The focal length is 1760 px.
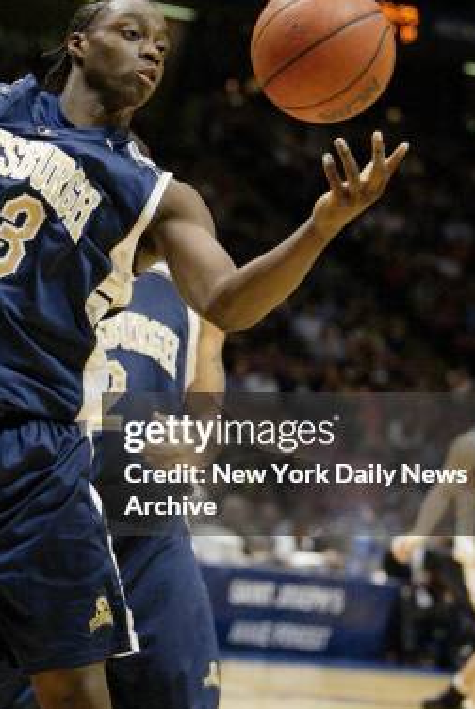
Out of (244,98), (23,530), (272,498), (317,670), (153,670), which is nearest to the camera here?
(23,530)

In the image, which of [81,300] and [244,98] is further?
[244,98]

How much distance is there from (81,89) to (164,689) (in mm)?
1565

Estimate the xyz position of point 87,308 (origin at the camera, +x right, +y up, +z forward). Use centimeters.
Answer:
(-33, 10, 388)

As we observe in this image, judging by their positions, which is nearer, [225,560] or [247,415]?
[247,415]

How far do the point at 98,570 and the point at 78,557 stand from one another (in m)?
0.06

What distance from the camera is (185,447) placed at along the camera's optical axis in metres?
4.73

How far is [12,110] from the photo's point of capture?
13.0ft

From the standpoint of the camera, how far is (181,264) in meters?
3.85

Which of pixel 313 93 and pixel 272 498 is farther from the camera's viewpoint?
pixel 272 498

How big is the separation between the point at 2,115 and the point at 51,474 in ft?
2.73

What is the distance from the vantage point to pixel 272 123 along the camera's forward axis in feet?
77.0

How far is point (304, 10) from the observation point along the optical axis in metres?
4.20

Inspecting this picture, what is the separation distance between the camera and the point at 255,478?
500cm

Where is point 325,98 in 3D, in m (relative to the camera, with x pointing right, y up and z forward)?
(0.21, 0.60, 4.12)

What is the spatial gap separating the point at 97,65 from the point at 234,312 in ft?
2.54

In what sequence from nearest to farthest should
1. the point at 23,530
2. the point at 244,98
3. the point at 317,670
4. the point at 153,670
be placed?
the point at 23,530 < the point at 153,670 < the point at 317,670 < the point at 244,98

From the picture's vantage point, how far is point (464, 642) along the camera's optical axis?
14923 millimetres

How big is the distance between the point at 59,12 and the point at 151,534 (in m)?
20.7

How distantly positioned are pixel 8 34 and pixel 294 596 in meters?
11.3

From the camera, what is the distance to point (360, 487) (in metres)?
5.07

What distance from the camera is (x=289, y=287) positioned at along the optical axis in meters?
3.59

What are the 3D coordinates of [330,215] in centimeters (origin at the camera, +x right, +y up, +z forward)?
(19, 27, 348)
